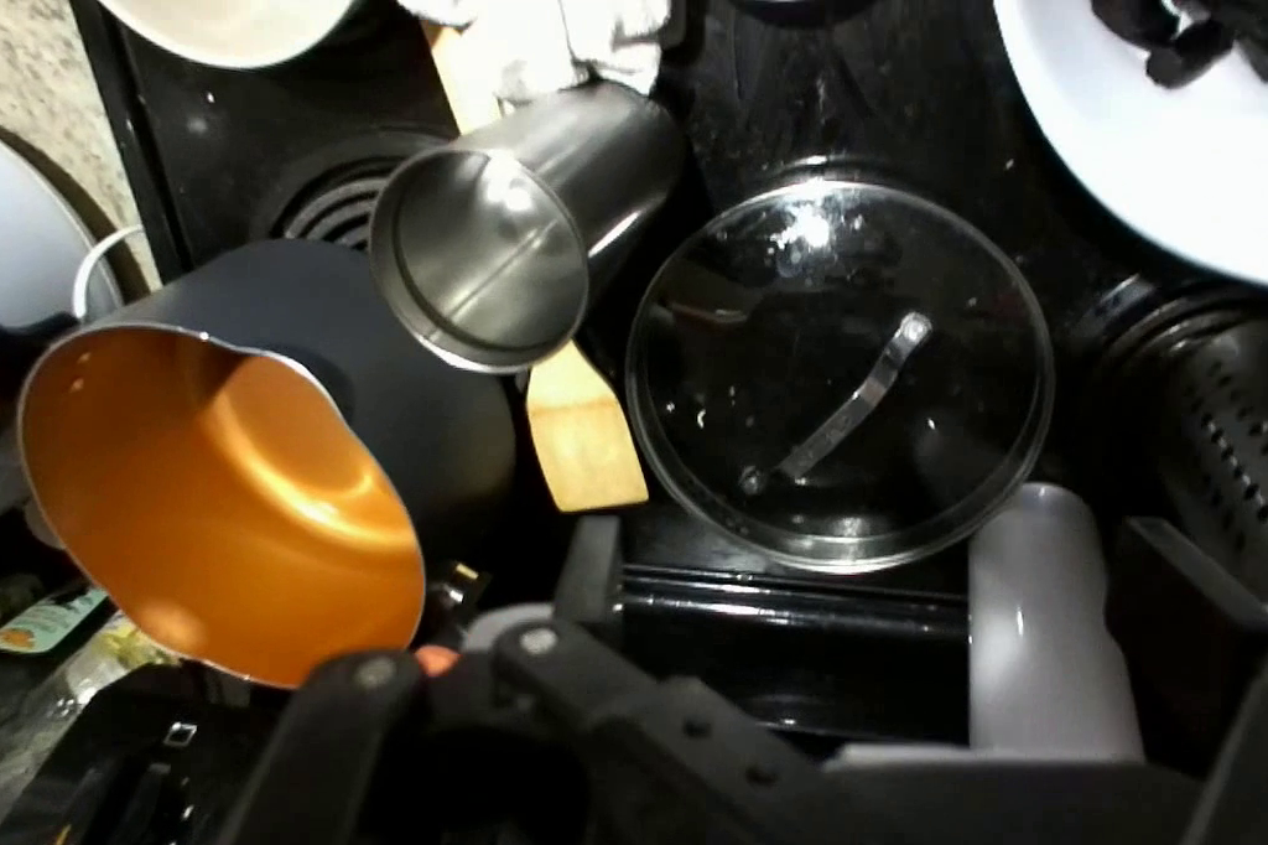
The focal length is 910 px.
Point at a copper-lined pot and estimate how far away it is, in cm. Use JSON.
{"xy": [214, 521], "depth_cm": 57.5}
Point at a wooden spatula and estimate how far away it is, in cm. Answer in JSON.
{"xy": [586, 447], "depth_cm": 53.8}
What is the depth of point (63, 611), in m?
0.696
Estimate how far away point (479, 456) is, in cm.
49.5
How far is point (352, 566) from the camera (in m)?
0.600
